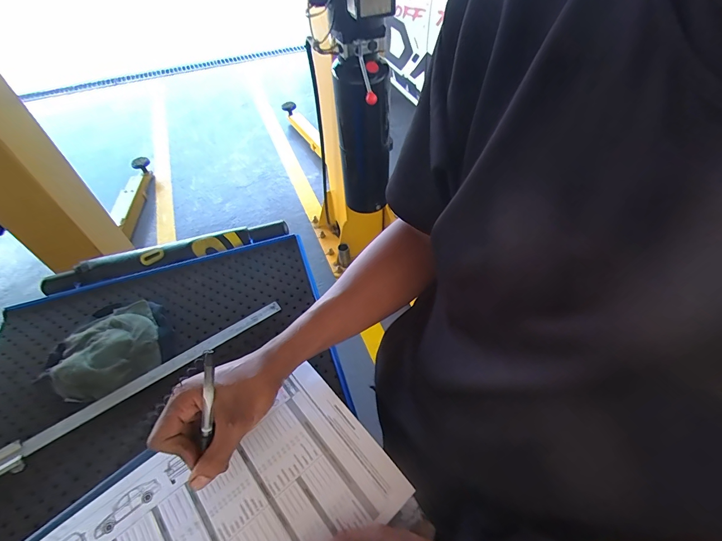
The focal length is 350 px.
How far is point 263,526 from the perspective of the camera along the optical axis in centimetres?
33.7

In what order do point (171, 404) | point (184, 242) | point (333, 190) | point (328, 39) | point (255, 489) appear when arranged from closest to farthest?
point (171, 404)
point (255, 489)
point (184, 242)
point (328, 39)
point (333, 190)

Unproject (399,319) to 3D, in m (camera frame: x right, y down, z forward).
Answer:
(0.051, 0.065, 0.458)

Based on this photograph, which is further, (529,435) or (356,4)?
(356,4)

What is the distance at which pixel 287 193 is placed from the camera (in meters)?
2.267

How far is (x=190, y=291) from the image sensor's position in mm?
547

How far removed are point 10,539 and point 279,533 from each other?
11.20 inches

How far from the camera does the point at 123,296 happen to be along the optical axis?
547 mm

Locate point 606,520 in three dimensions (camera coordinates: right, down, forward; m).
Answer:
(0.187, 0.191, 0.266)

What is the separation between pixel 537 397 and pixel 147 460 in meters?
0.392

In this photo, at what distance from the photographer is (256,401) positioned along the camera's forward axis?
0.347 meters

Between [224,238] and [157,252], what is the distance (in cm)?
11.9

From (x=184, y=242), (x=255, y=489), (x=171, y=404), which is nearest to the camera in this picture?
(x=171, y=404)

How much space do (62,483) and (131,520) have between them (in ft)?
0.384

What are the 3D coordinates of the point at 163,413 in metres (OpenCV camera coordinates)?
(-0.181, 0.131, 0.319)

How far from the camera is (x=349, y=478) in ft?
1.192

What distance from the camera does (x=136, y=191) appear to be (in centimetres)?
229.4

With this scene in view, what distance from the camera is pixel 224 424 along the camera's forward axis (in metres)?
0.328

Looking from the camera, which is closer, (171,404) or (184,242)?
(171,404)

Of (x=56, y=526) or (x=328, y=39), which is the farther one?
(x=328, y=39)

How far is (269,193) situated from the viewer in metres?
2.237

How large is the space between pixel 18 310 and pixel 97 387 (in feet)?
0.794

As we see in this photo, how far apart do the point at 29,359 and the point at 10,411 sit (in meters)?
0.074
